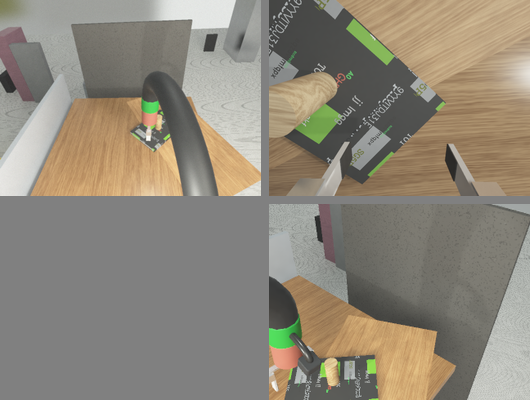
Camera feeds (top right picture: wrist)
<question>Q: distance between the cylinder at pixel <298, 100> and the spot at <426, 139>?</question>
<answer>15 cm</answer>
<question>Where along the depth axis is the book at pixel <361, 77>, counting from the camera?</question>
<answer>15 cm</answer>
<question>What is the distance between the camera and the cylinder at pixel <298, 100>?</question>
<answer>9 cm</answer>
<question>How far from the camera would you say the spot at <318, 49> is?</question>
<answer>14 cm</answer>
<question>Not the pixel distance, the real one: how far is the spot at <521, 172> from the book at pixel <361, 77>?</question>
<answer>26 cm</answer>
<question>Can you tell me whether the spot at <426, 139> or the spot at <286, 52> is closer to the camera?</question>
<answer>the spot at <286, 52></answer>
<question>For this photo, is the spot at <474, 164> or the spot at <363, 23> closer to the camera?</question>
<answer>the spot at <363, 23></answer>
